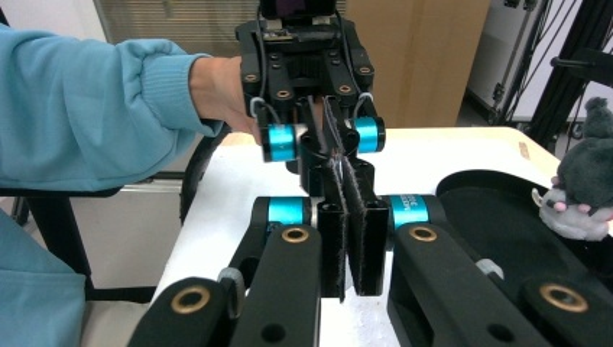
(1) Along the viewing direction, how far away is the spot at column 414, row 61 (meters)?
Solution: 1.772 m
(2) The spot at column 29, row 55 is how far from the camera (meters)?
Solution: 0.283 m
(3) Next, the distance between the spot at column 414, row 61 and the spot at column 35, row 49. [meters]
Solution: 1.791 m
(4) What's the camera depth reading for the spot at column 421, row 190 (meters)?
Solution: 0.435 m
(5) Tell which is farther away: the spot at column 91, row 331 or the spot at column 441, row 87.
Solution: the spot at column 441, row 87
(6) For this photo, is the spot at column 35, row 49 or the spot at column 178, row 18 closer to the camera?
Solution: the spot at column 35, row 49
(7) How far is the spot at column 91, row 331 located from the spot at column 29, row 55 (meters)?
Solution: 0.360 m
